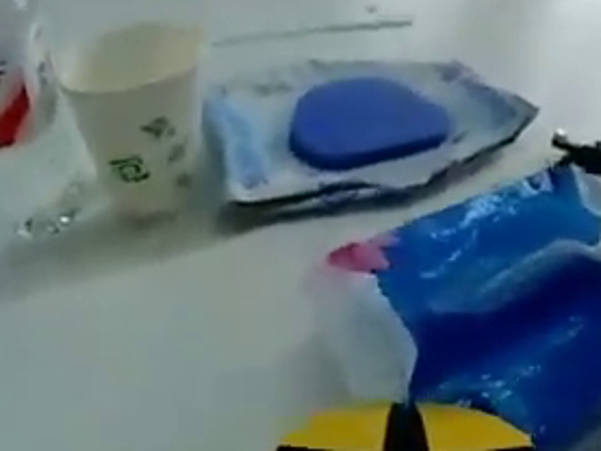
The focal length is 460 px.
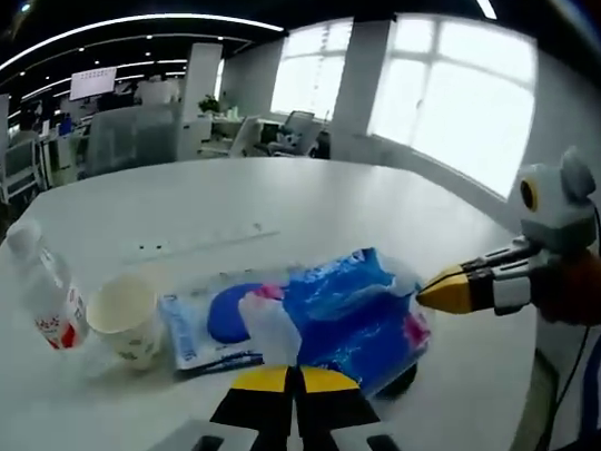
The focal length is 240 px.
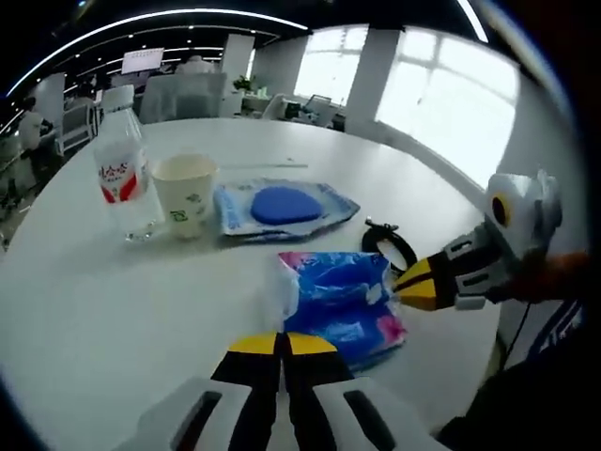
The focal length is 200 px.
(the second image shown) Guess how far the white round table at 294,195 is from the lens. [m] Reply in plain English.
The range from the camera to the white round table at 294,195 is 0.621 m.
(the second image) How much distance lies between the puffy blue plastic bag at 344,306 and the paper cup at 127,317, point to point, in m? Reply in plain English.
As the crow flies, the puffy blue plastic bag at 344,306 to the paper cup at 127,317 is 0.185 m.
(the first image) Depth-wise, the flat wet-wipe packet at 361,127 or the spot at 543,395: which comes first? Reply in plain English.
Between the flat wet-wipe packet at 361,127 and the spot at 543,395, the one closer to the camera is the spot at 543,395.
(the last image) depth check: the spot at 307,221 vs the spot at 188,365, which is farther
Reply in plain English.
From the camera's viewpoint, the farther of the spot at 307,221 and the spot at 188,365 is the spot at 307,221.
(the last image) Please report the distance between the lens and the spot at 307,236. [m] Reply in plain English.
In camera coordinates, the spot at 307,236 has a depth of 0.255 m.
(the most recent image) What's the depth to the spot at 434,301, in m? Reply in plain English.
The spot at 434,301 lies at roughly 0.133 m from the camera.
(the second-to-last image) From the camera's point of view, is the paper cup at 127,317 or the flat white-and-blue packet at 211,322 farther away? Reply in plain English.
Of the flat white-and-blue packet at 211,322 and the paper cup at 127,317, the camera is farther from the flat white-and-blue packet.
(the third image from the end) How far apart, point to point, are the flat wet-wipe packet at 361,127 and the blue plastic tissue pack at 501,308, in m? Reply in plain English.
In the real scene, the flat wet-wipe packet at 361,127 and the blue plastic tissue pack at 501,308 are separated by 0.171 m, point to point.
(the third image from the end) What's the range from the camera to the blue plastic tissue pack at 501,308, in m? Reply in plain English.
The distance between the lens and the blue plastic tissue pack at 501,308 is 0.125 m.
